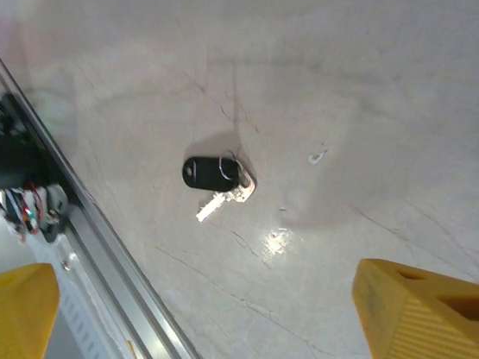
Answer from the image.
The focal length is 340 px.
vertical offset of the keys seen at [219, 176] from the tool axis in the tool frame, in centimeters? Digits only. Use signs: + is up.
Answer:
-3.7
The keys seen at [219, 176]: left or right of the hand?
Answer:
right
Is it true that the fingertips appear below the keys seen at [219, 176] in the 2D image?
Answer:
yes
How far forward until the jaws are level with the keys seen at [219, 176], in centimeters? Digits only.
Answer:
12.0
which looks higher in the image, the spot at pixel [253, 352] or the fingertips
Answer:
the fingertips
